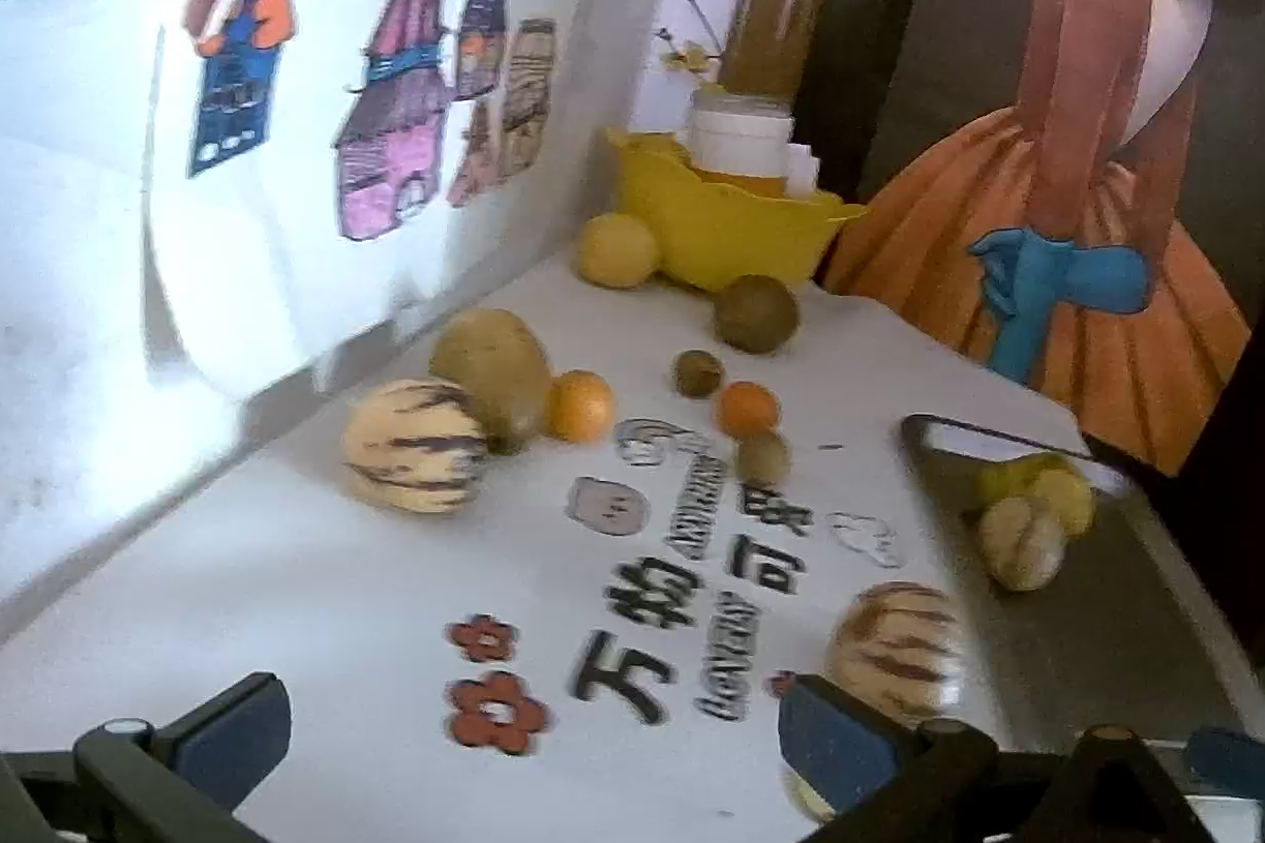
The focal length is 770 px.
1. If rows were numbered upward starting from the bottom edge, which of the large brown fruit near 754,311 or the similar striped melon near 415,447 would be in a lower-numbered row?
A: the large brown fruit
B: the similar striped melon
B
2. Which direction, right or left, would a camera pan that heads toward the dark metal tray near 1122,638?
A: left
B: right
B
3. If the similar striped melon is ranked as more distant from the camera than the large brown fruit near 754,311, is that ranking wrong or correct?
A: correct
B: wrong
B
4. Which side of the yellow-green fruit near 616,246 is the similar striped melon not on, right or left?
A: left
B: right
B
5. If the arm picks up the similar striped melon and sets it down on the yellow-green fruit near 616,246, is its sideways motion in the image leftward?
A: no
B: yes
A
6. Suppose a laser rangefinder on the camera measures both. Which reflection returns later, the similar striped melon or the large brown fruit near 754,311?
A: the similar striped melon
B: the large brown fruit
B
